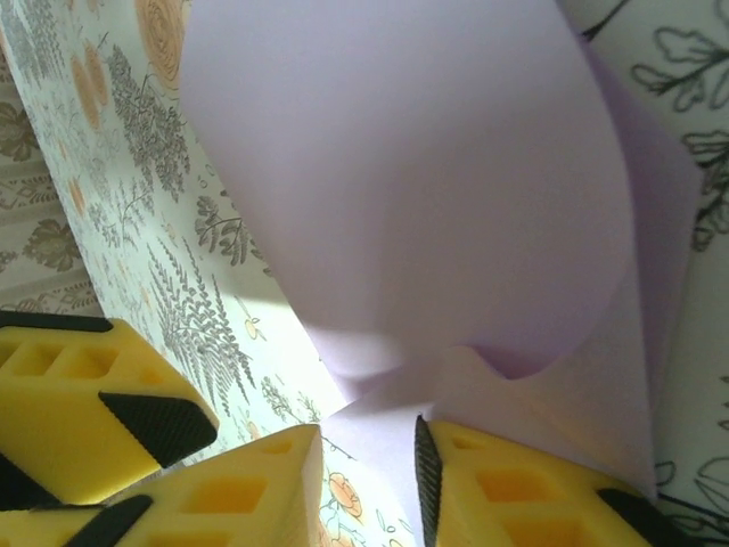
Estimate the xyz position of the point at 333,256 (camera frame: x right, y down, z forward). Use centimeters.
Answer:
(-0.8, -0.4, 10.5)

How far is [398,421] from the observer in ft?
0.347

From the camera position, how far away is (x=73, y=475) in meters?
0.116

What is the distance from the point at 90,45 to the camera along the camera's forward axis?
208 millimetres

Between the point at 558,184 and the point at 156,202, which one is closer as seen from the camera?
the point at 558,184

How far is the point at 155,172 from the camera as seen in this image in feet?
0.629

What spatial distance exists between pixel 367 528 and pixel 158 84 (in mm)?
166

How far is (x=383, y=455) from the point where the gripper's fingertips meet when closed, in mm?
27

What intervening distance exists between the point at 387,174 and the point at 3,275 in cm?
63.8

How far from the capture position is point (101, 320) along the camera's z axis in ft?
0.388

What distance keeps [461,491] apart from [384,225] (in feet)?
0.157

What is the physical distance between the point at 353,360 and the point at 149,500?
0.059m

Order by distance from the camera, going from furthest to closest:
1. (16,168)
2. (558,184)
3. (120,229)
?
(16,168), (120,229), (558,184)

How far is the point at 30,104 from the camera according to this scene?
0.463 m

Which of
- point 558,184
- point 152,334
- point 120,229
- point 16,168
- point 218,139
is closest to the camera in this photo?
point 558,184

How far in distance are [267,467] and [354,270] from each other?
4.5cm

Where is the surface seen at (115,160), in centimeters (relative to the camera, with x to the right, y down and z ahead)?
(-13.9, -6.2, 24.3)

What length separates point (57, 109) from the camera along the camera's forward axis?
0.339 meters

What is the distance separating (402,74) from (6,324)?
11.7cm

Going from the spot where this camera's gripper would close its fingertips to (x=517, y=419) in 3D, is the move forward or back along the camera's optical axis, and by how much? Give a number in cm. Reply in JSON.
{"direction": "back", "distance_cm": 1.8}

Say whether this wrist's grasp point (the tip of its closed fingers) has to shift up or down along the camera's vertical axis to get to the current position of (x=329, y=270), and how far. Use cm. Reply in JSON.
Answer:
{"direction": "up", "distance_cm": 3.6}

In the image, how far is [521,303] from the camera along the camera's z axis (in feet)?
0.223

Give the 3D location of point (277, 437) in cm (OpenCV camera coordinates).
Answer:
(-1.7, 3.0, 8.1)

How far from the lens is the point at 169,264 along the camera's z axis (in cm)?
22.7

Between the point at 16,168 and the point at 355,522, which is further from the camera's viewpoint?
the point at 16,168

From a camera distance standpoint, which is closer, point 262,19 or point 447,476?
point 447,476

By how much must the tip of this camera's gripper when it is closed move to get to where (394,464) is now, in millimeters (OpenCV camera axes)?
(6, 14, 21)
